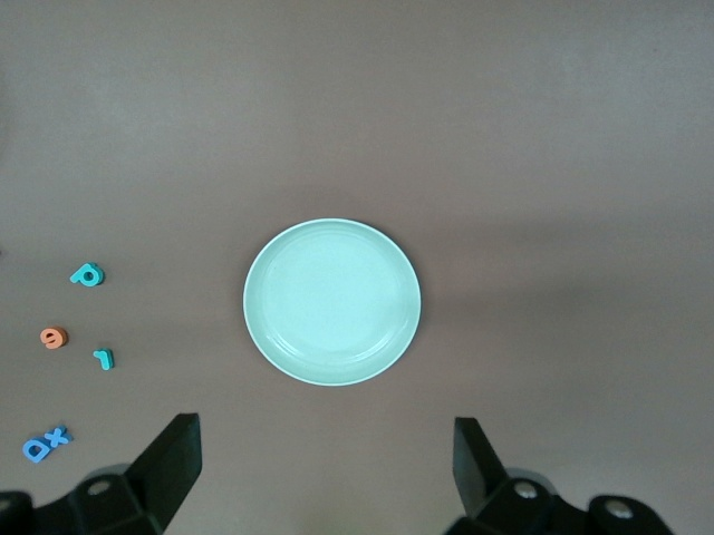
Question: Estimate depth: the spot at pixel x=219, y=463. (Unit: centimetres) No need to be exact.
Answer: around 57 centimetres

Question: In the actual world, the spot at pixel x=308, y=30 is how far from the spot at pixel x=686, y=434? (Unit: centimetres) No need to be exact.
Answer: around 67 centimetres

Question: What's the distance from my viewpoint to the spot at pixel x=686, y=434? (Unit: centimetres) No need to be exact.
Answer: around 55 centimetres

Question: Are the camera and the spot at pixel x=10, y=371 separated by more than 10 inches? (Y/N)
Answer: Y

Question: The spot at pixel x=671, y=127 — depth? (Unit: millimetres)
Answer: around 459 millimetres

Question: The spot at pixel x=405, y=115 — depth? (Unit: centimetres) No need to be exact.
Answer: around 45 centimetres

